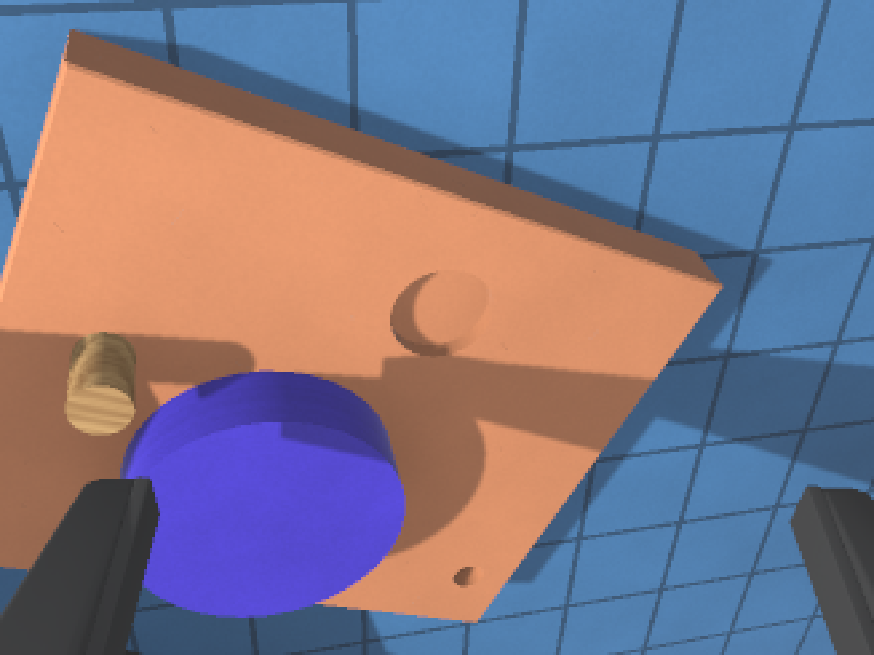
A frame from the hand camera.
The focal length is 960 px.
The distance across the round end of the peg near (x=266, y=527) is 1.9 inches.
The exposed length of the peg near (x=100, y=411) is 0.5 inches.
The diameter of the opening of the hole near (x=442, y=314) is 0.7 inches.
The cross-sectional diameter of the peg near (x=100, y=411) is 0.4 inches.
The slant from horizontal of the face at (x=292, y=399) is 90°.
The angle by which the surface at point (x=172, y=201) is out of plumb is 90°.
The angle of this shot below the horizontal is 51°.
